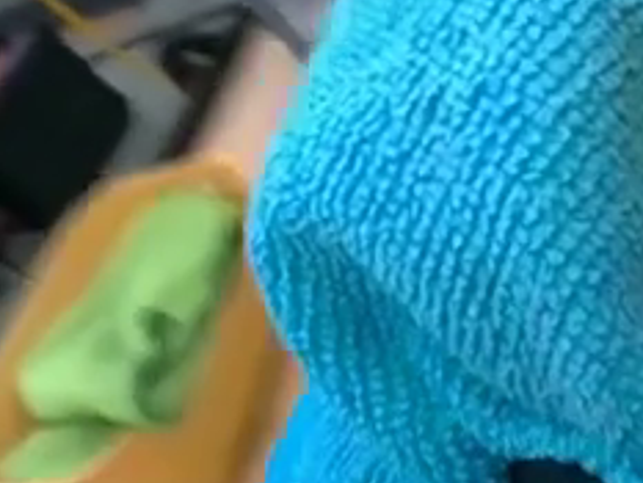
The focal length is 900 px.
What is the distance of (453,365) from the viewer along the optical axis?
0.307ft

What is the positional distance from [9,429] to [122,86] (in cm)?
328.8

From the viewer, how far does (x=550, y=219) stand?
8.7 cm

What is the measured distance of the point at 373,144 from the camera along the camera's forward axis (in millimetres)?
96

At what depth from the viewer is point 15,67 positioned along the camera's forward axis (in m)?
3.18

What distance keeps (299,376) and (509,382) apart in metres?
0.43

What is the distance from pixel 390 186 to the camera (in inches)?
3.70

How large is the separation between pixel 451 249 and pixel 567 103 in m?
0.02

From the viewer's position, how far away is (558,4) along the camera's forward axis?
0.298 feet

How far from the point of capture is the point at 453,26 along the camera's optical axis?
3.79 inches

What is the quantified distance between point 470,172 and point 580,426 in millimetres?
28

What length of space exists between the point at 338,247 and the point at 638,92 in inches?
1.38

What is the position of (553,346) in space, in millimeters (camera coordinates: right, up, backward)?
(23, -10, -86)

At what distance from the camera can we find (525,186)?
88mm

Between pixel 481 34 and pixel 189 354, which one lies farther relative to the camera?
pixel 189 354

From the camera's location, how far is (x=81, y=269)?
0.60 metres

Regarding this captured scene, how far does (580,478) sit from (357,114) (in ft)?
0.14

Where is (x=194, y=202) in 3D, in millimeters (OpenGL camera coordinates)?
(-70, 21, -554)

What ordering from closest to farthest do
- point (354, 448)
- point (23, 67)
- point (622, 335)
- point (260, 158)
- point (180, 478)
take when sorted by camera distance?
point (622, 335) < point (354, 448) < point (180, 478) < point (260, 158) < point (23, 67)

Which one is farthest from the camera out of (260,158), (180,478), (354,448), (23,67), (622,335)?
(23,67)

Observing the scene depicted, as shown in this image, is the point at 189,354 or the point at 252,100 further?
the point at 252,100

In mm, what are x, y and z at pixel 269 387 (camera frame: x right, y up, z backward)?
(-28, -83, -523)

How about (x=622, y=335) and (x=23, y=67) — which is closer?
(x=622, y=335)
